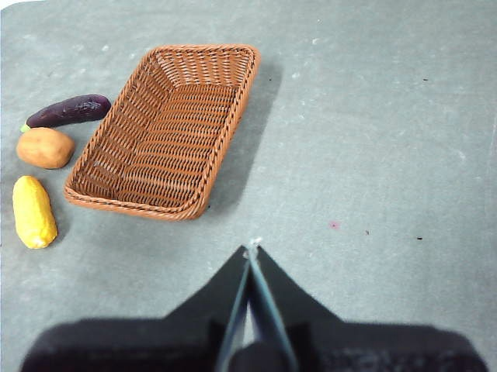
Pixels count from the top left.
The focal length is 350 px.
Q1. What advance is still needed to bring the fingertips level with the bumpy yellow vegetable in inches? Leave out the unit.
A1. 11.8

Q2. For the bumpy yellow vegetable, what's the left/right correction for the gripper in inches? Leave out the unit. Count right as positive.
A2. -11.3

